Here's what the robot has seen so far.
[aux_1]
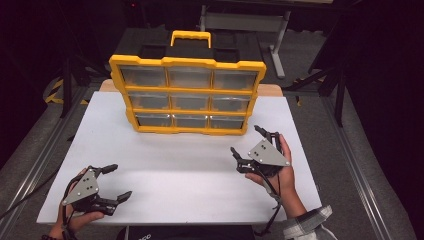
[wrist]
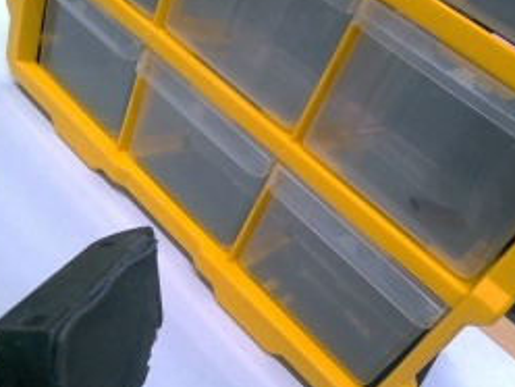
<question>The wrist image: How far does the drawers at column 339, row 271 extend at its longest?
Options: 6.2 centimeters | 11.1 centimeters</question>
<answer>11.1 centimeters</answer>
